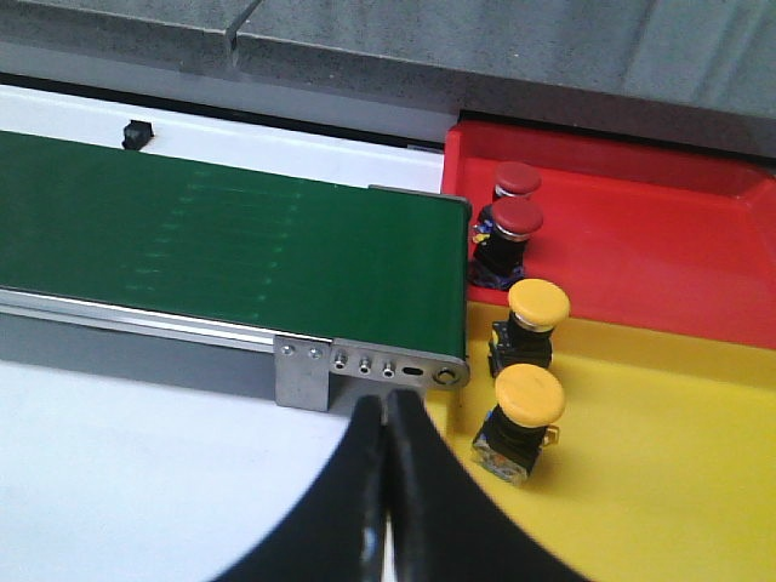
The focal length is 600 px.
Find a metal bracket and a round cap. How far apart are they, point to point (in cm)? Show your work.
Metal bracket: pixel (300, 358), depth ≈ 35.0 cm
Round cap: pixel (529, 394), depth ≈ 32.1 cm
Difference in the image plane ≈ 12.8 cm
Depth difference = 35.0 - 32.1 = 2.9 cm
Total distance = sqrt(difference in the image plane^2 + depth difference^2) = sqrt(12.8^2 + 2.9^2) = 13.1 cm
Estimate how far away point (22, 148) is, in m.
0.440
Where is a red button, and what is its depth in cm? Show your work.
Position in the image: (515, 176)
Edges: (496, 178), (540, 178)
Size in pixels = 540 - 496 = 44 px
Actual size ≈ 3.4 cm
Distance = focal length * actual size / size in pixels = 600 * 3.4 / 44 = 46.4 cm
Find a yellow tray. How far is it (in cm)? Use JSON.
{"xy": [656, 484], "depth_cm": 36.9}
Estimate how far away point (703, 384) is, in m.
0.428
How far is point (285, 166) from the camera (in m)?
0.582
